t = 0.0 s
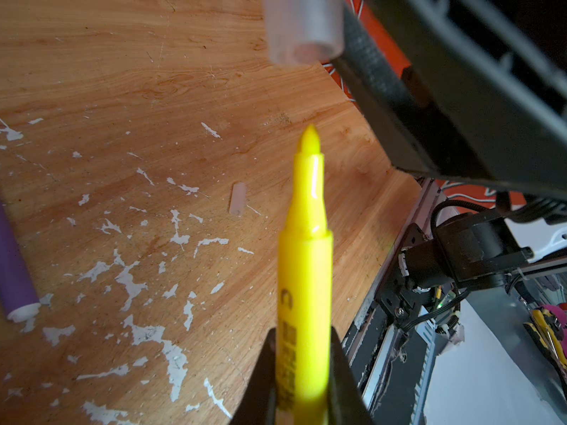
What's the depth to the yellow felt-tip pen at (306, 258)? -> 58 millimeters.
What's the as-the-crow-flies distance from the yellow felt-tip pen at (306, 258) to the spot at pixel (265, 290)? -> 217 millimeters.
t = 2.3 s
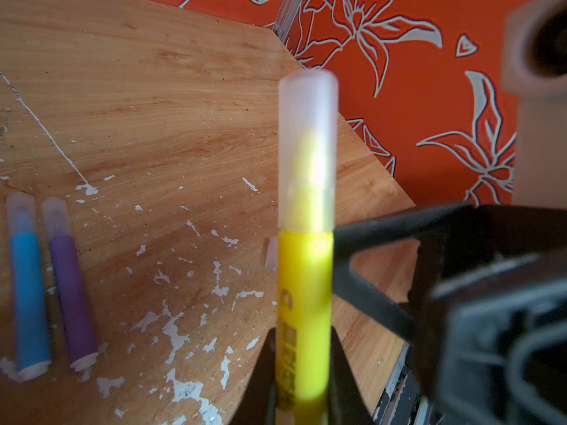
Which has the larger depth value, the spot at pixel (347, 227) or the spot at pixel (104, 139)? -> The spot at pixel (104, 139).
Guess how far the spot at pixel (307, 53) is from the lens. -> 701 millimeters.
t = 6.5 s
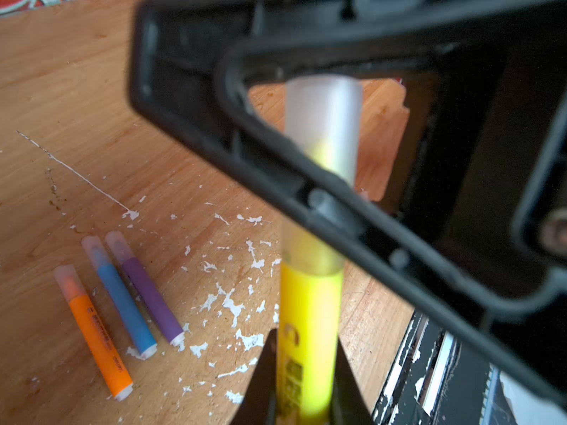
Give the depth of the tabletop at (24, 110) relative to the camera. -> 320 millimeters.
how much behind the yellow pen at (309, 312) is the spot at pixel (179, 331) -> 190 millimeters.
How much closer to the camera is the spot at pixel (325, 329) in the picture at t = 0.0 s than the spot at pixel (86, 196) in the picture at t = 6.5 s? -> 232 millimeters.
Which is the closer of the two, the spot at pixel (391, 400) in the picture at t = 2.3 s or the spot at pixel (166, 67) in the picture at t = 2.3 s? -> The spot at pixel (391, 400) in the picture at t = 2.3 s.
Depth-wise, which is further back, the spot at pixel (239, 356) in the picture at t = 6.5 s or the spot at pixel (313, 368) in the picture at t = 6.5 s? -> The spot at pixel (239, 356) in the picture at t = 6.5 s.
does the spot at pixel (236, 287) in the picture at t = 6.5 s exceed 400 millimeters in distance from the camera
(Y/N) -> N.
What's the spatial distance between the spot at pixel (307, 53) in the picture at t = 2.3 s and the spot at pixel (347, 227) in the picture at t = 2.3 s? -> 767 millimeters.
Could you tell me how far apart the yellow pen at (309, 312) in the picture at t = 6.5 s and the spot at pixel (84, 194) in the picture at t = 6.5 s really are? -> 338 millimeters.
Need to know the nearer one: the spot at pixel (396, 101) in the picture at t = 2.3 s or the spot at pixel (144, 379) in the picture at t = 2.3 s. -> The spot at pixel (144, 379) in the picture at t = 2.3 s.
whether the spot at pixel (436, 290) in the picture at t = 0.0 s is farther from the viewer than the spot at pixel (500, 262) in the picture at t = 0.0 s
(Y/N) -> Y.
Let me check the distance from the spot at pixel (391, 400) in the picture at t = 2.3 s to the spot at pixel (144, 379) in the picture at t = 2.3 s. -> 266 millimeters.
